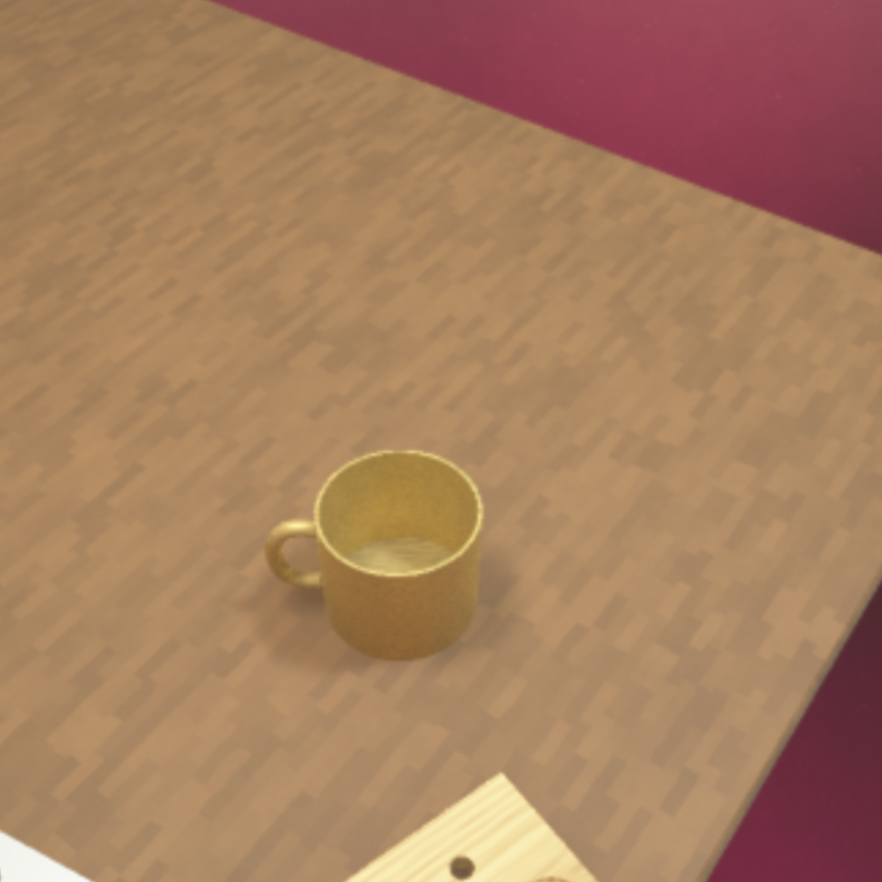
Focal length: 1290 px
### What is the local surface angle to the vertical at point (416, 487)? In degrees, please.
0°.

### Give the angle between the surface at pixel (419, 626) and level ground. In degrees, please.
89°.

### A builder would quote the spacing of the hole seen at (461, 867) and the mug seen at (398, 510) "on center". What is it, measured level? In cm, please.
18.8 centimetres.

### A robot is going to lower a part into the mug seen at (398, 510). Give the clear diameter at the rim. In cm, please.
9.3 centimetres.

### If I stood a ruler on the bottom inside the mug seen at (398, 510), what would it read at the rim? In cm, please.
7.9 centimetres.

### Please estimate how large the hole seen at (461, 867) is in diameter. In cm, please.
1.3 centimetres.

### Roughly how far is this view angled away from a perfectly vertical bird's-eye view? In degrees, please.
44°.

